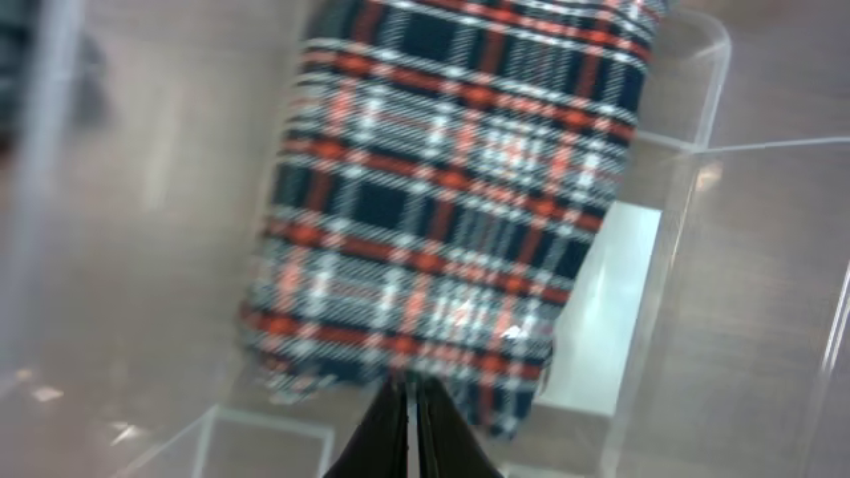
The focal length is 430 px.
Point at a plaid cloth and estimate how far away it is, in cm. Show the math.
Pixel: (458, 132)
Opposite edges: (281, 152), (599, 226)
Span in pixels = √((599 - 281)² + (226 - 152)²) = 326 px
Real span ≈ 13.6 cm
Distance = focal length · real span / span in pixels = 430 · 13.6 / 326 = 17.9 cm
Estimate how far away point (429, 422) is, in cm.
6.9
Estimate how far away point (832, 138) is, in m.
0.261
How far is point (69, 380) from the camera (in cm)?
24.0
